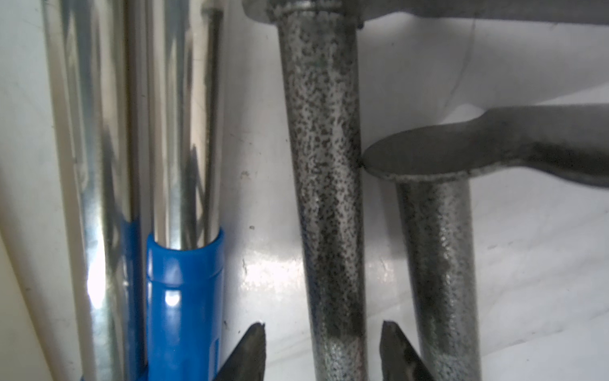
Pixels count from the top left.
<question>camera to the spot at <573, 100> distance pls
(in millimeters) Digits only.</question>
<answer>92</answer>
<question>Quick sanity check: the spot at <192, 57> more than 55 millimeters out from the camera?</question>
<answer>Yes</answer>
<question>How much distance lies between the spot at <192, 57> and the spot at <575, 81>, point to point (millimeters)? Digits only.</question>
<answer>131</answer>
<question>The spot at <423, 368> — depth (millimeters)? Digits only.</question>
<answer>71</answer>
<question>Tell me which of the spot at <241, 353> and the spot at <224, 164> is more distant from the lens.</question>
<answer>spot at <224, 164></answer>
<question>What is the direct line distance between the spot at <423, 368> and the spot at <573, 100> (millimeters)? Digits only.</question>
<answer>104</answer>
